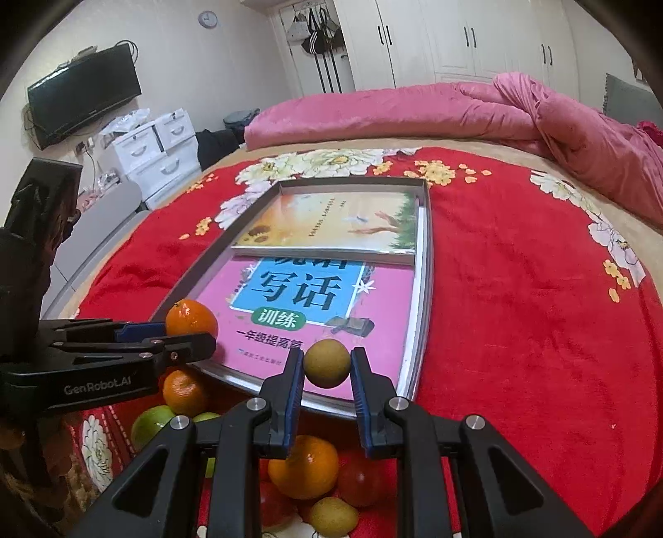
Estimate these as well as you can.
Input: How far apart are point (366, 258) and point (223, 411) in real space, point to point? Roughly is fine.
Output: The vector from point (366, 258) to point (223, 411) has a length of 18 centimeters.
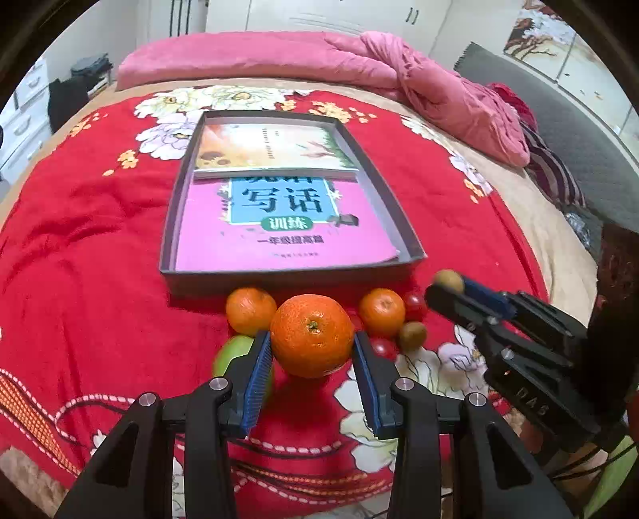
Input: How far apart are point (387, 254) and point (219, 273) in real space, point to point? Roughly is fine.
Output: The vector from point (387, 254) to point (219, 273) has a length of 17 centimeters.
